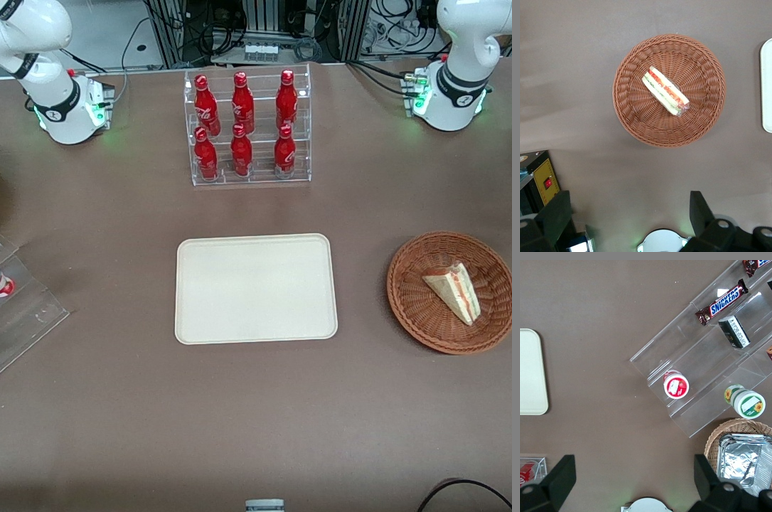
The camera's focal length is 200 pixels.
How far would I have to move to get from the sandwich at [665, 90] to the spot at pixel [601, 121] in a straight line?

227 millimetres

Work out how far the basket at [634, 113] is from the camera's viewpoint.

587 millimetres

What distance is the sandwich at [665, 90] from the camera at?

488 millimetres

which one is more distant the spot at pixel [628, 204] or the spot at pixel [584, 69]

the spot at pixel [628, 204]

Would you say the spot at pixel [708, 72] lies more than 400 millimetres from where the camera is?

yes

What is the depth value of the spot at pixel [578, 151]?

637 millimetres

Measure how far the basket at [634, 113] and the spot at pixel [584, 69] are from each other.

184 millimetres

